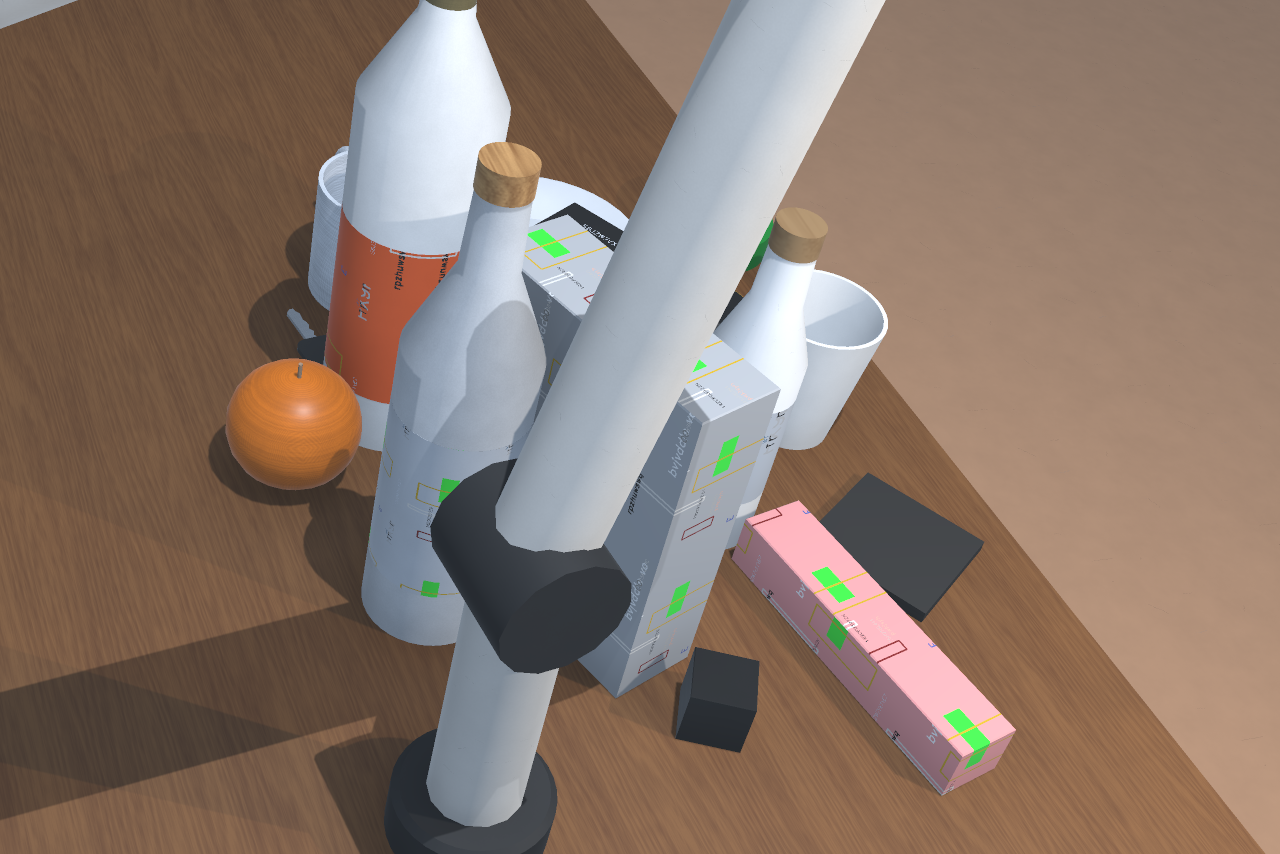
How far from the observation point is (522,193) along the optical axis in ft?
2.521

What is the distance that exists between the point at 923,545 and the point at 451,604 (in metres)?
0.333

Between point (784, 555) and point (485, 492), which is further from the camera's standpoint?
point (784, 555)

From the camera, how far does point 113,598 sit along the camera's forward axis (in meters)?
0.911

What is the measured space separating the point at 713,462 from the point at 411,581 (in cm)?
18.8

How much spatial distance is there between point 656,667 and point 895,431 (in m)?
0.318

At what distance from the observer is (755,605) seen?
101.4cm

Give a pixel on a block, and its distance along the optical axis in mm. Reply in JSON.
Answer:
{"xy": [718, 700], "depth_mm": 899}

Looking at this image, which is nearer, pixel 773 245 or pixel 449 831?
pixel 449 831

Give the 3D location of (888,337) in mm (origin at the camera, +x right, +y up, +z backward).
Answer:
(386, 139, -2557)

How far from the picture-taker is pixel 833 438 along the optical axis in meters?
1.155

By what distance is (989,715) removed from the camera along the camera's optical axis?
93.5 cm

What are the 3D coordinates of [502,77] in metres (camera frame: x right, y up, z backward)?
(-0.120, 0.305, -1.438)

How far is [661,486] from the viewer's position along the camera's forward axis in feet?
2.756

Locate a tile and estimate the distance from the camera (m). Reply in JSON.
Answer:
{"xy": [901, 544], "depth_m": 1.073}

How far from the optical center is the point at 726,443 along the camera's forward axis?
0.832m

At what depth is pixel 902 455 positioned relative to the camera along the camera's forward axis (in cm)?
115.7

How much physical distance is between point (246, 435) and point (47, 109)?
44.2 cm

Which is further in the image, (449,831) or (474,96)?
(474,96)
